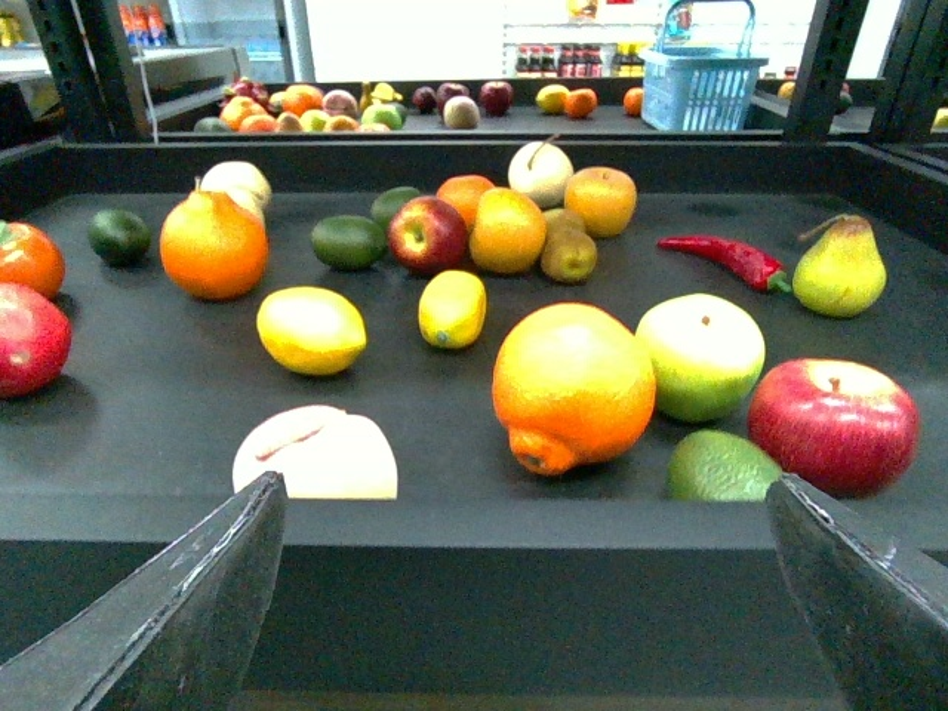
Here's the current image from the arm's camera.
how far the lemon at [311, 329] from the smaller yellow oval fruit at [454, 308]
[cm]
It's about 11.2 cm.
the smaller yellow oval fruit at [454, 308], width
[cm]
I'd estimate 5.6 cm.
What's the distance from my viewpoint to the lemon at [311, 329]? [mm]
Maybe 424 mm.
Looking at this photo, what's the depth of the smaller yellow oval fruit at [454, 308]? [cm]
Its depth is about 47.0 cm.
